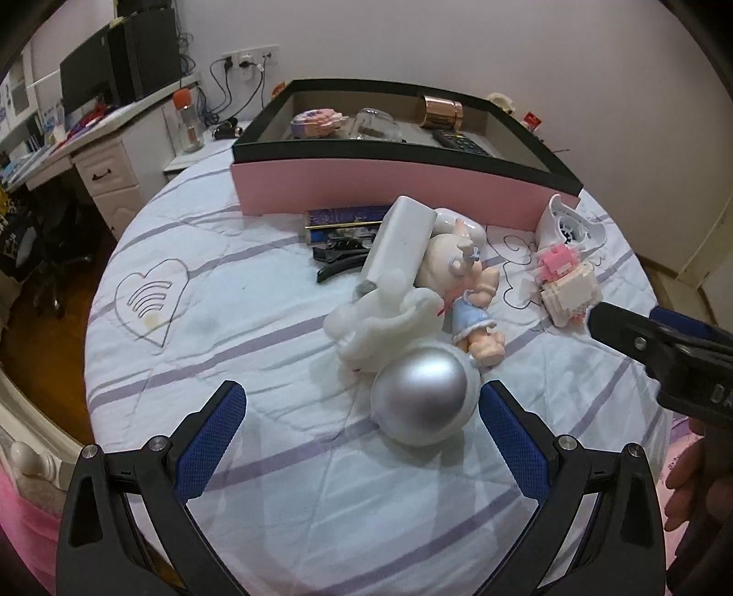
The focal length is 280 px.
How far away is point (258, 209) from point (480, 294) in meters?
0.164

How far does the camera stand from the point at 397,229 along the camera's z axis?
0.444 ft

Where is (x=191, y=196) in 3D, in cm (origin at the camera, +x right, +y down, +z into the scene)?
(-15.2, -9.5, 21.0)

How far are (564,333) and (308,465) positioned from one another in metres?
0.174

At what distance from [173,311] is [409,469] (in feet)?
0.508

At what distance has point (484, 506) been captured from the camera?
95 mm

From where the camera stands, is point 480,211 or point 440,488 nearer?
point 440,488

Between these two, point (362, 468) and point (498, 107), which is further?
point (498, 107)

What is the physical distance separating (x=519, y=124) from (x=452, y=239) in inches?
9.64

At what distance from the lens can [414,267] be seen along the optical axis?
0.134 metres

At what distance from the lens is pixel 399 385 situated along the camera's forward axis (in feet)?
0.329

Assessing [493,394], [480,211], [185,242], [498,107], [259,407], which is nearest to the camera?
[493,394]

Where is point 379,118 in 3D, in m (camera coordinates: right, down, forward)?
(0.019, -0.182, 0.238)

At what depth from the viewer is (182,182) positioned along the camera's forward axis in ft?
0.737

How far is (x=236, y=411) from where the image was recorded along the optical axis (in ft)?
0.326

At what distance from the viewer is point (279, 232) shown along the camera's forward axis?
0.187 meters

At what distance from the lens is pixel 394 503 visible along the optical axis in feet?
0.323

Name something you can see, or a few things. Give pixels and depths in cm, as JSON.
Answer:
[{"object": "blue dress", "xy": [470, 319], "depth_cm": 12.9}, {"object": "round desk", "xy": [275, 459], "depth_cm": 10.7}, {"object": "white fan-like housing", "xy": [571, 227], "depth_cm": 17.7}, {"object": "silver ball", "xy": [424, 398], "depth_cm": 9.5}, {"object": "white rectangular case", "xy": [399, 243], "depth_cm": 13.4}, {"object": "pink-and-white block model", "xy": [568, 284], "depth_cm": 14.3}]
